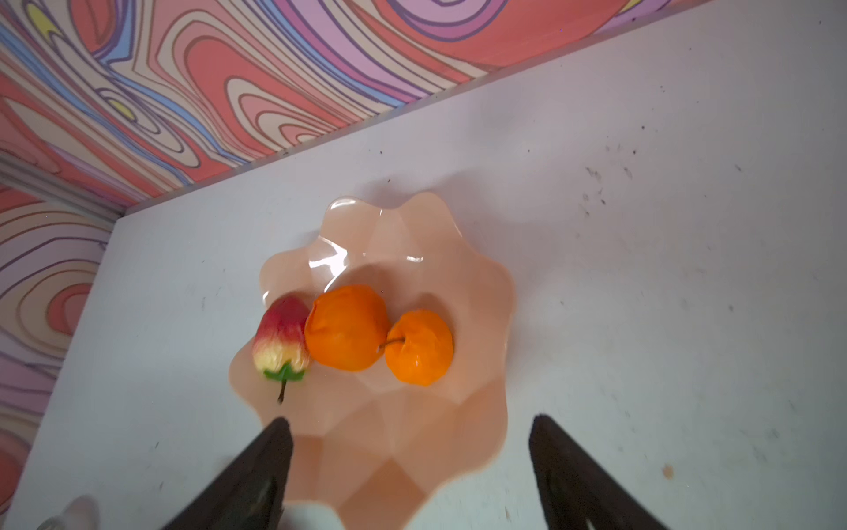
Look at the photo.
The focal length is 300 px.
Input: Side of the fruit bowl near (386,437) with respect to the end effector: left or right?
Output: left
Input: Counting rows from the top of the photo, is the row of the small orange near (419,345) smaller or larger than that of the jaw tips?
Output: Smaller
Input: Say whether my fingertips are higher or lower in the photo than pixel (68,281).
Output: Lower
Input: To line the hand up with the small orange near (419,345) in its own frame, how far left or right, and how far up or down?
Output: 1.2 centimeters right, 7.1 centimeters down
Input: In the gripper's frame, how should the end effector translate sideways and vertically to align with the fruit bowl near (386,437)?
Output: 1.5 centimeters left, 14.6 centimeters down
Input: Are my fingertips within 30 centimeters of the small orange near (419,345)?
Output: Yes
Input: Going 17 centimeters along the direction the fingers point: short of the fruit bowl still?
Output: No
